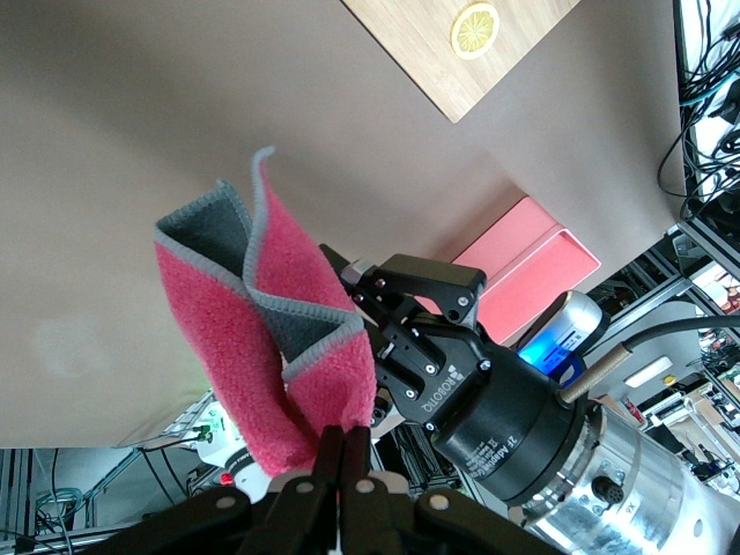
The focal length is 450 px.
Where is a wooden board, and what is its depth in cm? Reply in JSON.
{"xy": [412, 29], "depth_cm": 48.0}
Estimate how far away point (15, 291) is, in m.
0.54
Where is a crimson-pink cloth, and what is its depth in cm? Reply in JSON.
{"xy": [258, 300], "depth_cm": 15.8}
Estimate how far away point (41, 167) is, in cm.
44.0
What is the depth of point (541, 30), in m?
0.55
